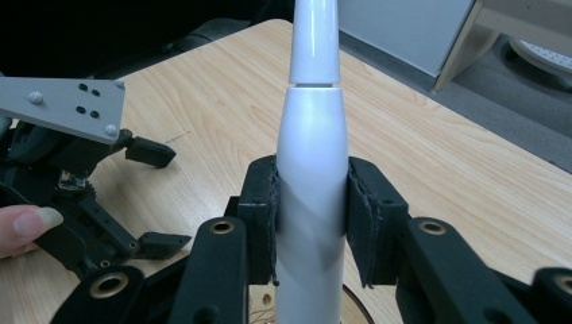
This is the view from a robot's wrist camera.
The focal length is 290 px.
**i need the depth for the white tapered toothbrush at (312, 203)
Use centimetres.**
9 cm.

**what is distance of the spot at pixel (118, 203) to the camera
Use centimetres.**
27 cm.

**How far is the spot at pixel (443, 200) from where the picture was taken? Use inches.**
11 in.

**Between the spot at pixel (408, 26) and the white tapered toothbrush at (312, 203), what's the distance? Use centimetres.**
143 cm.

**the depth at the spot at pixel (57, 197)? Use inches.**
7 in.

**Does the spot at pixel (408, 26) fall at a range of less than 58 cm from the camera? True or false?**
False.

